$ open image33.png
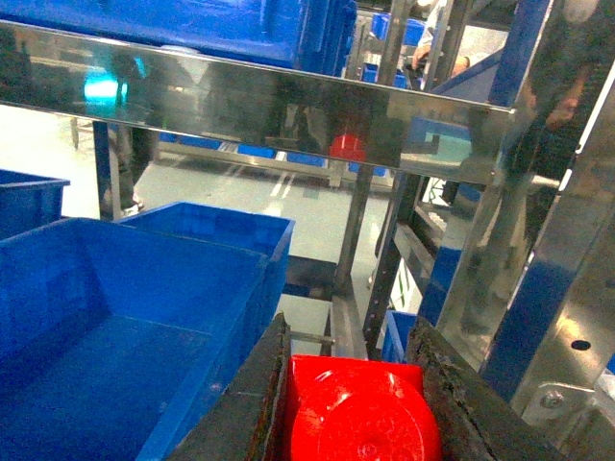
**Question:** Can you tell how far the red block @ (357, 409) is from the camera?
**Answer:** 7.0 cm.

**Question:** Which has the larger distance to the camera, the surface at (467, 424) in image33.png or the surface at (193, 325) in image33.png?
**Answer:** The surface at (193, 325) in image33.png.

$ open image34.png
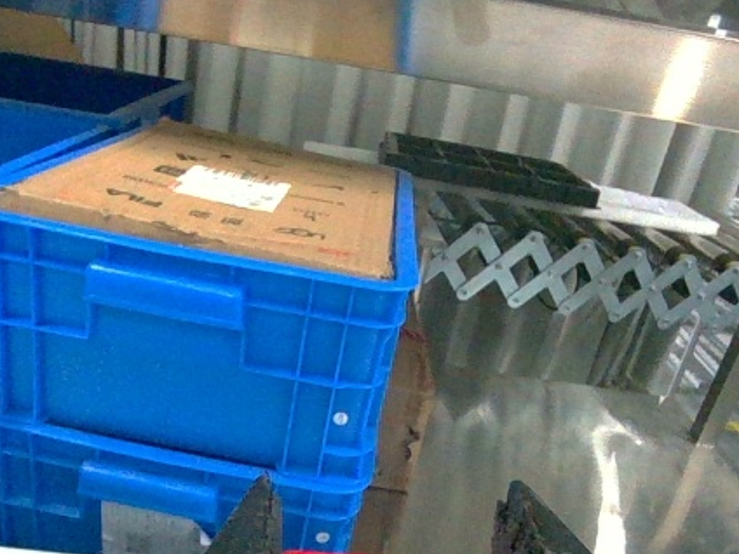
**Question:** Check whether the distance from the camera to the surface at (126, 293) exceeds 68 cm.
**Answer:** Nope.

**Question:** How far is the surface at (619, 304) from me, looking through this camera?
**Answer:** 148.7 cm.

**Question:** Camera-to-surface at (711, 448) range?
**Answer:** 132.1 cm.

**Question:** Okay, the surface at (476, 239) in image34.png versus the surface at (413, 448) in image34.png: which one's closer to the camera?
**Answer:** The surface at (413, 448) in image34.png.

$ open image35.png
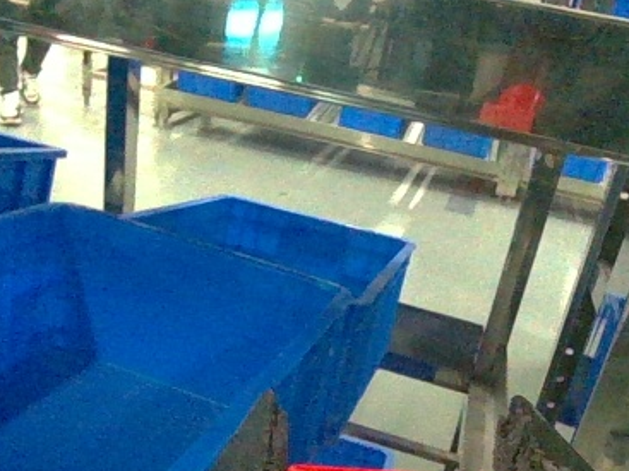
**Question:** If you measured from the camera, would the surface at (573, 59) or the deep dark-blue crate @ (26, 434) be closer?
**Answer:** The surface at (573, 59).

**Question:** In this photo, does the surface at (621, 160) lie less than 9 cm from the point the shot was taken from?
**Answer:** Nope.

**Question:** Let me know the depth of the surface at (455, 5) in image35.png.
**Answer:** 22.4 cm.

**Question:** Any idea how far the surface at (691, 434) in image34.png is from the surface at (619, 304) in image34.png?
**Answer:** 29.5 cm.

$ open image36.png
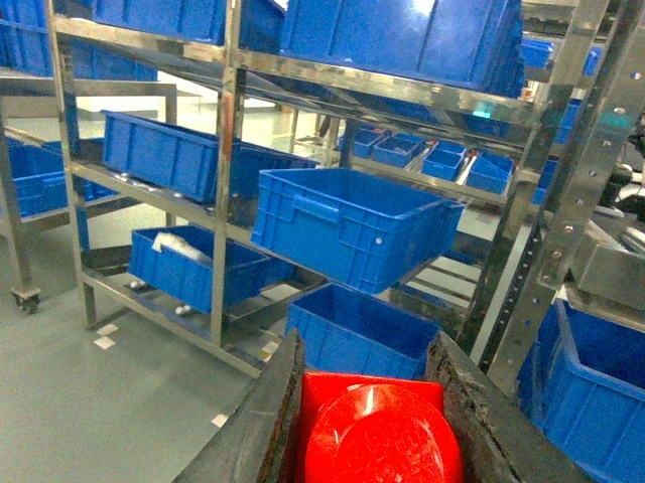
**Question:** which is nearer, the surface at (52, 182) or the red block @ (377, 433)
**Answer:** The red block @ (377, 433).

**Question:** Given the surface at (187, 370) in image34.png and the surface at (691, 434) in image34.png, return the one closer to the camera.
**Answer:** The surface at (187, 370) in image34.png.

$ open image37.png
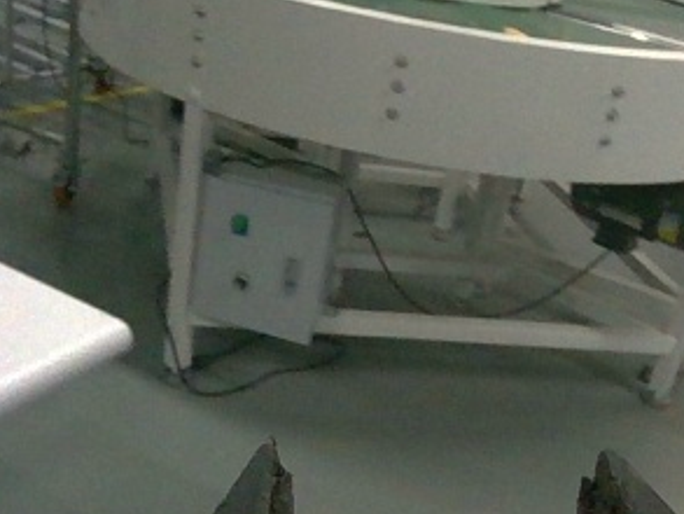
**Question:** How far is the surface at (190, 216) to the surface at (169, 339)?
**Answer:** 30.4 cm.

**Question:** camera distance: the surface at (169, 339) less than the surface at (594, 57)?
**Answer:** Nope.

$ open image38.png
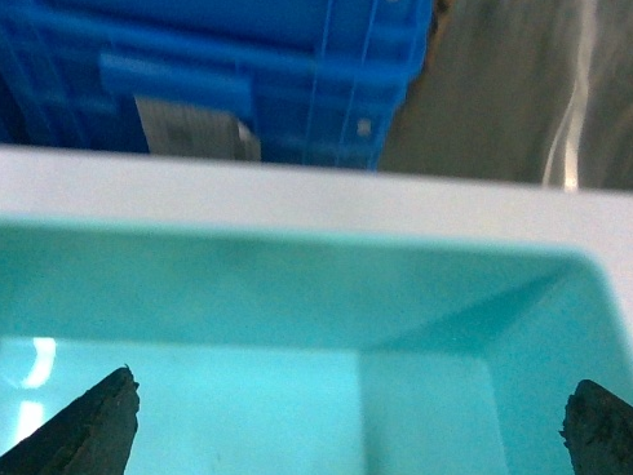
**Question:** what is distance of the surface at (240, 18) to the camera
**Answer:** 32.7 cm.

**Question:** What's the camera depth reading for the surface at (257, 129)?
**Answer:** 39.0 cm.

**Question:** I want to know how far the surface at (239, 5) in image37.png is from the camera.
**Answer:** 163.6 cm.

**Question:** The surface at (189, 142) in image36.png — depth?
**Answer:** 114.5 cm.

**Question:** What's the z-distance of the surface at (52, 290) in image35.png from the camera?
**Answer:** 72.4 cm.

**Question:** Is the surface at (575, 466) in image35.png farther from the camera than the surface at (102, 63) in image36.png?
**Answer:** Nope.

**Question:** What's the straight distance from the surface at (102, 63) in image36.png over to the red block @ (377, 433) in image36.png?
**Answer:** 197.5 cm.

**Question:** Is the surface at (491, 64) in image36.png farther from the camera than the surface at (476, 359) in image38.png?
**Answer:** Yep.

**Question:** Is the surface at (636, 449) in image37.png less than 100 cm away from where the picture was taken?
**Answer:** Nope.

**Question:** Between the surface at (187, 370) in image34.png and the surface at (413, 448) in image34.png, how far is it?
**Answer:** 54.6 cm.

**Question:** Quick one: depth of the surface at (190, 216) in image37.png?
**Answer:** 181.3 cm.

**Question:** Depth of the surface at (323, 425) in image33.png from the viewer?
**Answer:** 6.8 cm.

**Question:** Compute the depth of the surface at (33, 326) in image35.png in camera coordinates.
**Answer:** 71.6 cm.

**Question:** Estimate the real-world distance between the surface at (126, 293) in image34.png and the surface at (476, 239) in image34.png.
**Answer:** 103.7 cm.

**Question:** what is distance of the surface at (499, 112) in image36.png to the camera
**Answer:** 70.5 cm.

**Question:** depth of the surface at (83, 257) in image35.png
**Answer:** 72.5 cm.

